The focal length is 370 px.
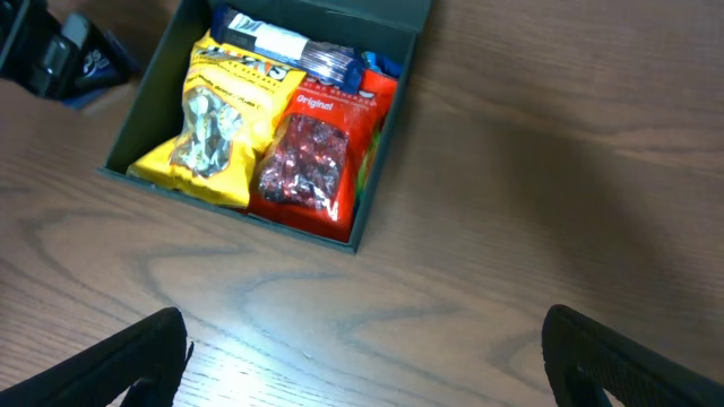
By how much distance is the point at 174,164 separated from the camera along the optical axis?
0.965 feet

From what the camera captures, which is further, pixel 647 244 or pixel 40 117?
pixel 40 117

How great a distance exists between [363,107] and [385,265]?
0.458 feet

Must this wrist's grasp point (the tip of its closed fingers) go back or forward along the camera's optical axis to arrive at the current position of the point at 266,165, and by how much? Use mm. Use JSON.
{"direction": "forward", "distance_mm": 207}

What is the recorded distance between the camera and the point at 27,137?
14.15 inches

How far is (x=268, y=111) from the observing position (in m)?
0.30

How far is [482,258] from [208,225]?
0.834ft

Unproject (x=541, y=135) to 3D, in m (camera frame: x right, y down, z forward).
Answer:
(0.179, -0.065, 0.357)

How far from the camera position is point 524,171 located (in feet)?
1.15

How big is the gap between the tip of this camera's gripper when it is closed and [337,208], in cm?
19.8

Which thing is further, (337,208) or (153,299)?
(153,299)

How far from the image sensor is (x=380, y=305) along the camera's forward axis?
0.33m

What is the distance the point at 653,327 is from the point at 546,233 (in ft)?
0.39

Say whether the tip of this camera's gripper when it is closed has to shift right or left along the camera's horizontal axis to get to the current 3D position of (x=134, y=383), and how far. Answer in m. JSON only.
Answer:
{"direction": "left", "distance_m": 0.051}

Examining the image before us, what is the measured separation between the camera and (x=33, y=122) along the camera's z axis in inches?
14.27

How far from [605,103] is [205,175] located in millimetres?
384

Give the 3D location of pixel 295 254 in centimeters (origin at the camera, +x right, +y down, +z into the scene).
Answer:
(-5.7, 4.9, 33.5)

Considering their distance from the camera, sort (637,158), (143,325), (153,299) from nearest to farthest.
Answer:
(143,325)
(153,299)
(637,158)

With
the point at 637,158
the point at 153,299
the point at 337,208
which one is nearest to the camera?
the point at 337,208

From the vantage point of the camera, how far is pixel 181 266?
0.33 meters

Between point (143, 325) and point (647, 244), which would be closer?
point (143, 325)

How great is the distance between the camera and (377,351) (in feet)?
1.04

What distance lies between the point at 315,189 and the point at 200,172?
0.09 m

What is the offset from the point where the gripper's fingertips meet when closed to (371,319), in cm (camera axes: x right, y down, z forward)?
(1.2, 6.9, 22.9)

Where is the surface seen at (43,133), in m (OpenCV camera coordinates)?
(-0.313, -0.067, 0.360)

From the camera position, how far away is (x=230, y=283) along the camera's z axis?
330 mm

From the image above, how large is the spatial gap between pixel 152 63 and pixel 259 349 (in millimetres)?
252
